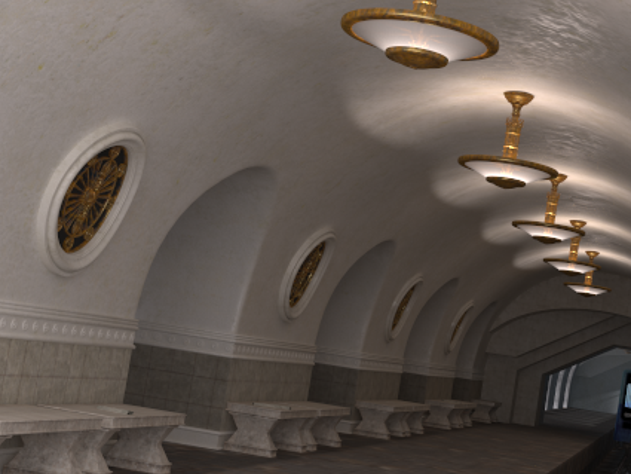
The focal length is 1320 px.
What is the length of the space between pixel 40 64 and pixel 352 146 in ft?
19.0

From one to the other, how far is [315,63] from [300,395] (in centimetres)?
677

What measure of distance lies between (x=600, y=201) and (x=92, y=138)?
11.2m

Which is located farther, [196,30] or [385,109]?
[385,109]

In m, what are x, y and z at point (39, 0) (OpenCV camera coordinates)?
(-1.60, -1.38, 7.95)

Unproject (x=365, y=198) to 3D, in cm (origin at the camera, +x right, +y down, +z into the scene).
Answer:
(61, -47, 1591)

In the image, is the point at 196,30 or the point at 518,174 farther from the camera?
the point at 518,174

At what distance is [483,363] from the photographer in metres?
33.0

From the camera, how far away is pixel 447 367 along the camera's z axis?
91.0 feet

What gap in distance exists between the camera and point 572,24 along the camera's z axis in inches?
387

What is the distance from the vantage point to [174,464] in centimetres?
1198

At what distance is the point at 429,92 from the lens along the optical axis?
12944 mm

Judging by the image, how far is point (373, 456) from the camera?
52.8ft

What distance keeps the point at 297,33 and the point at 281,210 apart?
3790mm

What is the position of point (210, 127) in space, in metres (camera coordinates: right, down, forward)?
(-0.86, -0.91, 11.06)

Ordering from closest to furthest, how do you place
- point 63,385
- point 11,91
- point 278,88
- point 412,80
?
point 11,91 < point 63,385 < point 278,88 < point 412,80

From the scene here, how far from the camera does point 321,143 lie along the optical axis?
13209mm

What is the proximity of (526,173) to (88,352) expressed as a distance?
456 cm

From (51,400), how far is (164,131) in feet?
7.32

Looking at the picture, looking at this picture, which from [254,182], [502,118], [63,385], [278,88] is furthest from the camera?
[502,118]

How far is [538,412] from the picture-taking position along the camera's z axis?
34.4 metres

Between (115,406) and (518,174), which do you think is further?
(518,174)

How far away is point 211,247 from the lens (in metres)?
14.2
